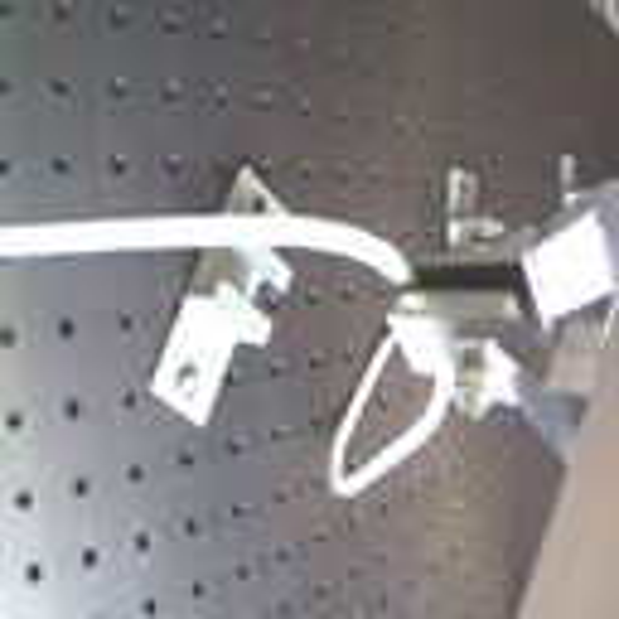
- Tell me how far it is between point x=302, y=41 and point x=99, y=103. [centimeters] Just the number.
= 11.4
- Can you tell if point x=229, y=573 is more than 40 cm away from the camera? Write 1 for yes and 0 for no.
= 0
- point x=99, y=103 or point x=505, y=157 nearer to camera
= point x=99, y=103
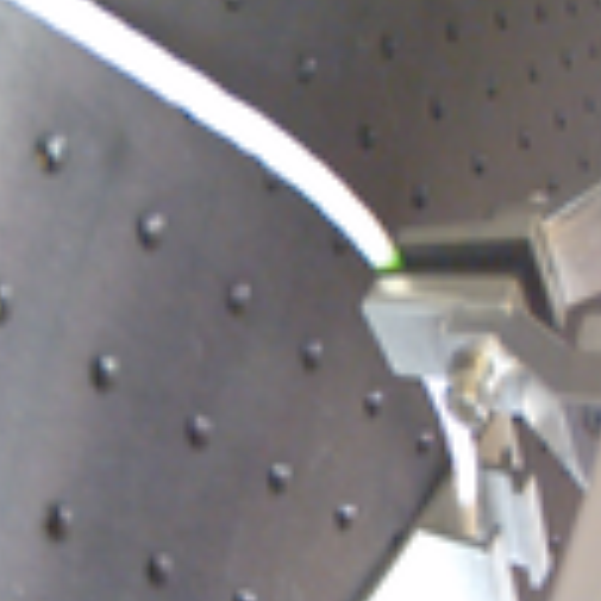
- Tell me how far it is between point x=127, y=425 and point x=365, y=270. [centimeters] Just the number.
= 7.4
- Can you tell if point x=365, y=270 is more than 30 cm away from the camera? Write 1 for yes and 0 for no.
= 0
